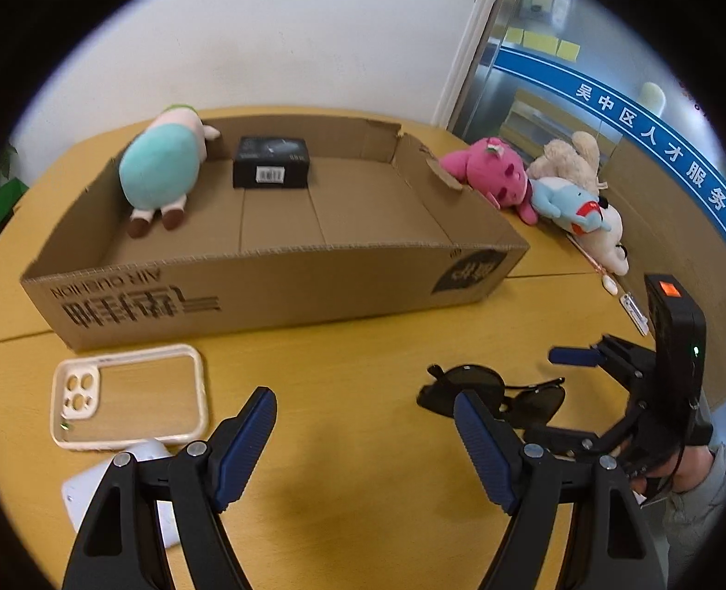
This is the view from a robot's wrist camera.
### Of the point at x=129, y=234 and the point at x=228, y=440, which one is farther from the camera? Answer in a sentence.
My answer is the point at x=129, y=234.

### Guess how far the point at x=263, y=132 is from the lens. Answer in a sentence.
The depth is 380 mm.

### i need the depth for the point at x=487, y=231
Tell me briefly.
Looks like 300 mm.

### Depth of the point at x=124, y=361 from the viewer? Tell me briefly.
About 161 mm.

### What's the z-distance of the point at x=538, y=215 from the camera? Answer in a sentence.
Its depth is about 501 mm.

### Depth of the point at x=529, y=279 from the viewer? Tell me briefly.
Approximately 365 mm.

